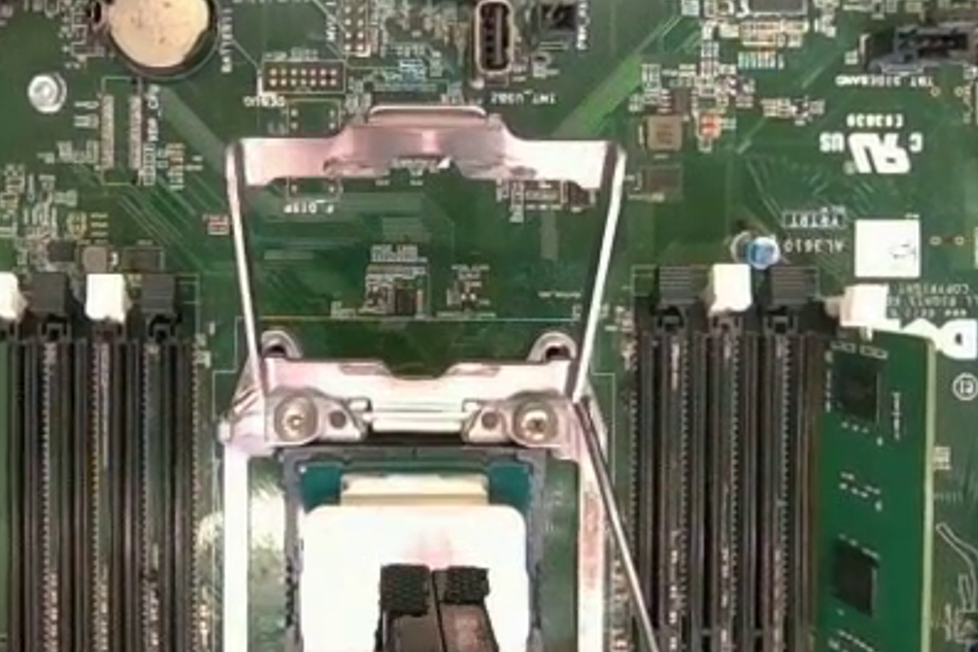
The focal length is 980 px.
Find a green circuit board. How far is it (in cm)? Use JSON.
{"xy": [732, 55], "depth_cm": 19.5}
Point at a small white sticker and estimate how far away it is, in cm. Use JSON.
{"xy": [885, 240], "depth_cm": 19.4}
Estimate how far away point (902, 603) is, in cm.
16.4
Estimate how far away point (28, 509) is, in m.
0.19
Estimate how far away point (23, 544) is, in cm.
19.4
